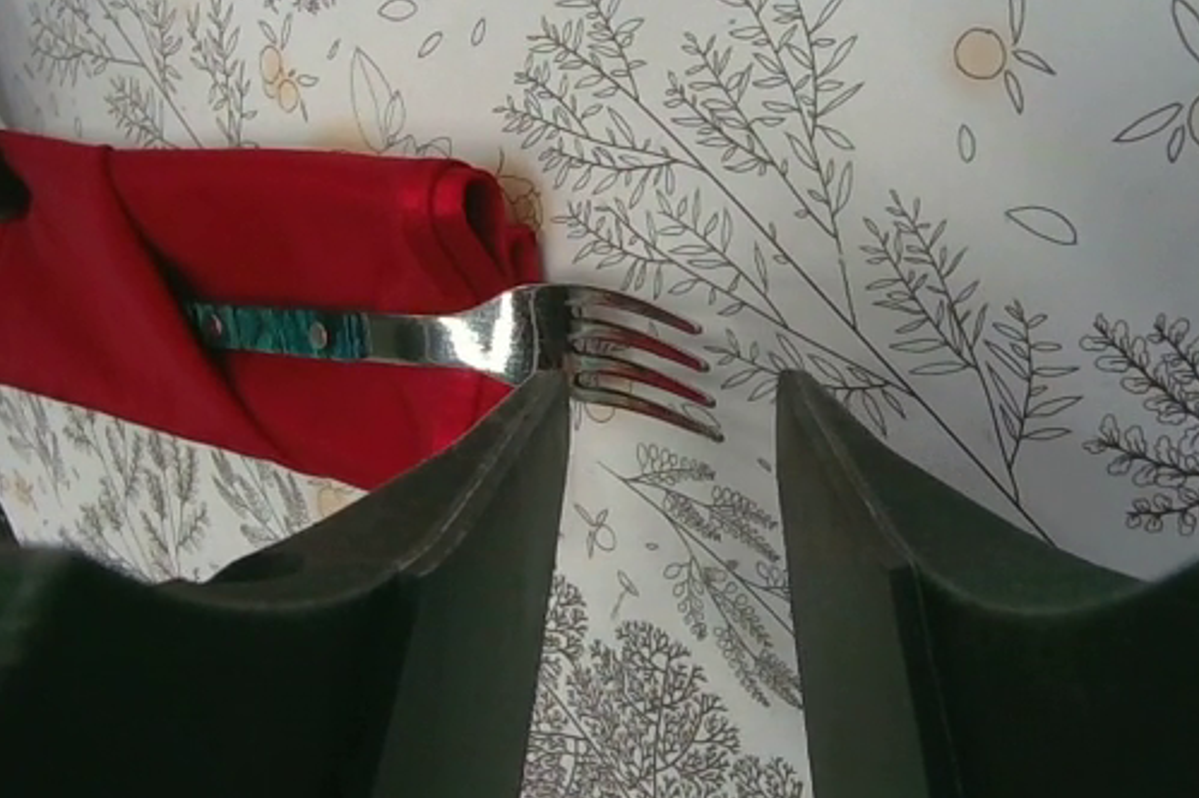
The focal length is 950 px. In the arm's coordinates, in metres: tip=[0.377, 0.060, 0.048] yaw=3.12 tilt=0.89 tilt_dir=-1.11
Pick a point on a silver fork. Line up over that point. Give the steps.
Silver fork: pixel (529, 328)
Where the gripper would land: (768, 354)
Error right in the picture ≈ -0.052 m
Error up in the picture ≈ 0.002 m
Picture right, in the arm's axes = (cos(yaw), sin(yaw)) = (cos(3.12), sin(3.12)) = (-1.000, 0.022)
Picture up, in the arm's axes = (-sin(yaw), cos(yaw)) = (-0.022, -1.000)
Move = error right × picture right + error up × picture up = -0.052 × (-1.000, 0.022) + 0.002 × (-0.022, -1.000) = (0.052, -0.003) m
Target = tip + move = (0.377, 0.060) + (0.052, -0.003) = (0.429, 0.057) m
Distance to move = √(0.052² + (-0.003)²) = 0.052 m
Lined up to begin with (within 0.02 m)? 0.052 ≥ 0.02, so no
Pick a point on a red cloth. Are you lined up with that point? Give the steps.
Red cloth: pixel (66, 292)
Where the gripper would land: (768, 354)
Error right in the picture ≈ -0.224 m
Error up in the picture ≈ -0.001 m
Picture right, in the arm's axes = (cos(yaw), sin(yaw)) = (cos(3.12), sin(3.12)) = (-1.000, 0.022)
Picture up, in the arm's axes = (-sin(yaw), cos(yaw)) = (-0.022, -1.000)
Move = error right × picture right + error up × picture up = -0.224 × (-1.000, 0.022) + (-0.001) × (-0.022, -1.000) = (0.224, -0.004) m
Target = tip + move = (0.377, 0.060) + (0.224, -0.004) = (0.601, 0.056) m
Distance to move = √(0.224² + (-0.004)²) = 0.224 m
Lined up (within 0.02 m)? 0.224 ≥ 0.02, so no
